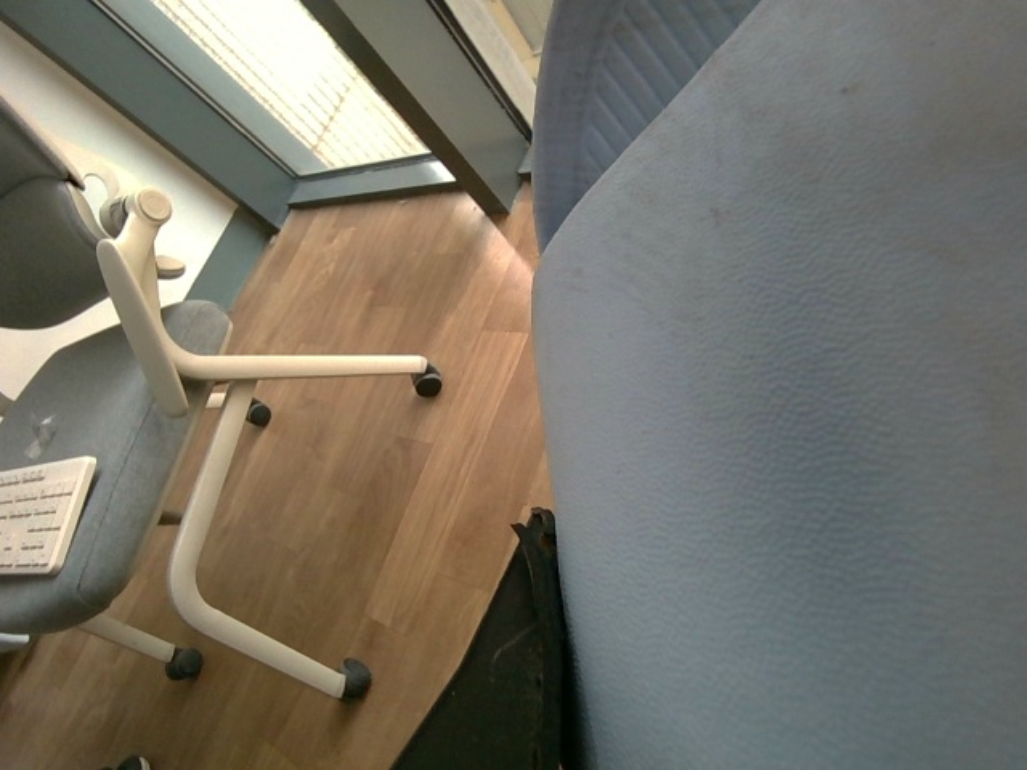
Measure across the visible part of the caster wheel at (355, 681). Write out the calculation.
True span ≈ 5.1 cm
Opposite edges: (354, 659), (356, 698)
Span in pixels = √((356 − 354)² + (698 − 659)²) = 39 px
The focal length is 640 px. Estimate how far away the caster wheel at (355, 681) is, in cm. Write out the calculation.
Depth = focal length × true span / span in pixels = 640 × 5.1 / 39 = 83.7 cm
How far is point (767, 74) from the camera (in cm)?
7.2
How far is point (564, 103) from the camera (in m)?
0.106
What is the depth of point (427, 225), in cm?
139.8
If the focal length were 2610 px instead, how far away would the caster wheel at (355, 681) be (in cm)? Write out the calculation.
Depth = focal length × true span / span in pixels = 2610 × 5.1 / 39 = 341.3 cm
